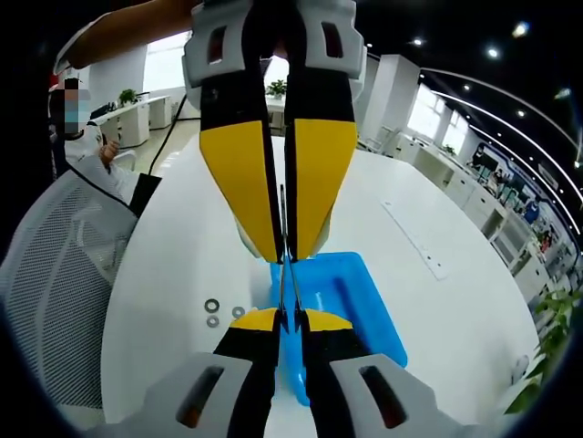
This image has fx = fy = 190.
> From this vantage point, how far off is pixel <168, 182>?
15.3 inches
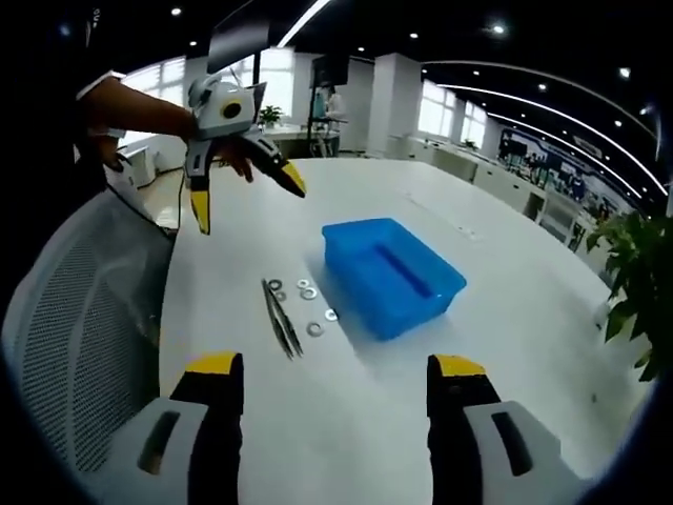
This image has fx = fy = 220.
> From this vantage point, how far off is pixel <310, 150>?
92.8 inches
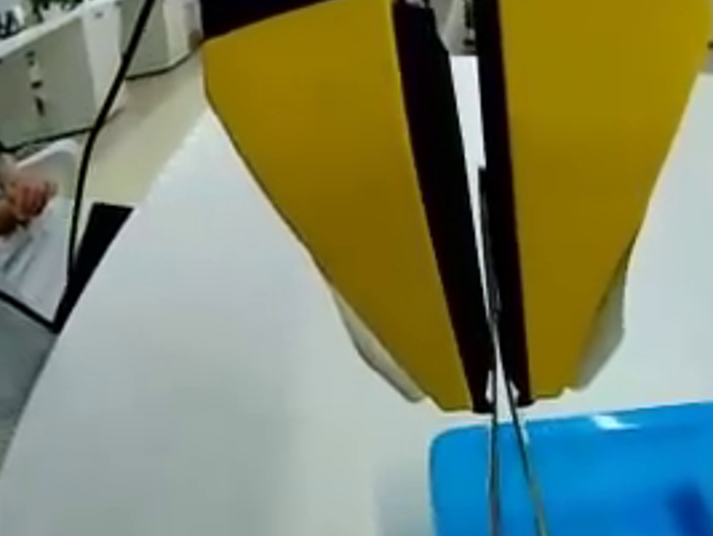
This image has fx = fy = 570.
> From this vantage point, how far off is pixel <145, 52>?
157.6 inches
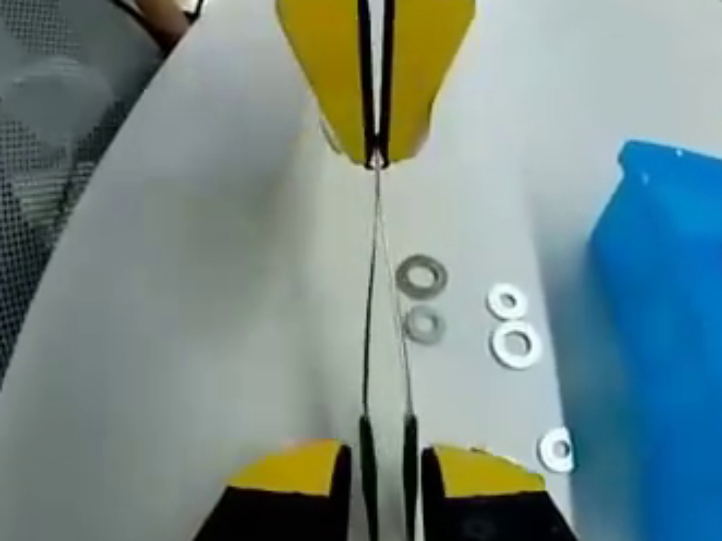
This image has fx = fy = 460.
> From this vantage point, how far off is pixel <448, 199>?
8.0 inches
